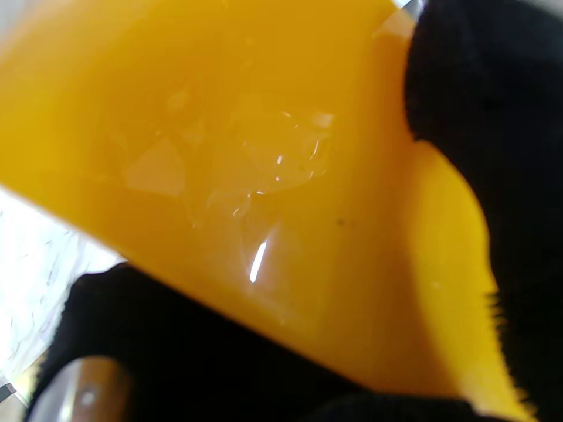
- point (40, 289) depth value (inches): 14
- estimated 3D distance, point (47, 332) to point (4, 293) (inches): 12
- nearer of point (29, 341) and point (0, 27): point (0, 27)
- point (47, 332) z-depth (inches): 20
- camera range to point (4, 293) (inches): 11
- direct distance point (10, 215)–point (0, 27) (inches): 6
